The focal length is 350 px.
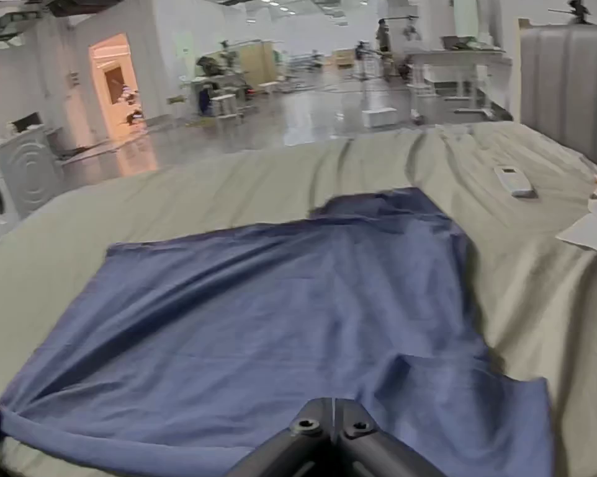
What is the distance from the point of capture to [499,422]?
228 mm

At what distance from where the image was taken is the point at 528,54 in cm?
85.8

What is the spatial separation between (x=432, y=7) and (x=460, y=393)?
596.6 centimetres

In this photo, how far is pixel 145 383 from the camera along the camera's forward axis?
35.8 cm

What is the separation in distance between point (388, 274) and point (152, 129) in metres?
6.838

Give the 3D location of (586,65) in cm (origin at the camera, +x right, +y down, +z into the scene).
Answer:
(68.0, -43.6, 59.1)

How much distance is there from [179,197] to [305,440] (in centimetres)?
89.0

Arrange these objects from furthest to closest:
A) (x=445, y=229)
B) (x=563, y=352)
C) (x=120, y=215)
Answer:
1. (x=120, y=215)
2. (x=445, y=229)
3. (x=563, y=352)

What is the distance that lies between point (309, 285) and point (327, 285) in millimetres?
25

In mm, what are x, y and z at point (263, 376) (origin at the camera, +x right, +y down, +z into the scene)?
(-38, 142, 344)

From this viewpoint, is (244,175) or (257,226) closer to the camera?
(257,226)

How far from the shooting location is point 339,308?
417mm

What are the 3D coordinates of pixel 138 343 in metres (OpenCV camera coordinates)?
(-0.211, 0.134, 0.420)

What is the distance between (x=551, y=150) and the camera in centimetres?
74.4

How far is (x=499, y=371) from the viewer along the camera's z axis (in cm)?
27.7

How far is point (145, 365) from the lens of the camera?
0.384 meters

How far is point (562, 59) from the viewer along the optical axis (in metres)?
0.683

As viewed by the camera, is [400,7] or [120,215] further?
[400,7]

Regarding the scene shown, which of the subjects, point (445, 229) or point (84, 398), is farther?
point (445, 229)

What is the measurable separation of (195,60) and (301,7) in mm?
2475

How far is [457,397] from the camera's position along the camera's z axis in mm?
254

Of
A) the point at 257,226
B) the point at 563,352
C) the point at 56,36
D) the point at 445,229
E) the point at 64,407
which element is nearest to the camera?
the point at 563,352

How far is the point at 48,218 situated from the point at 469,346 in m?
1.339
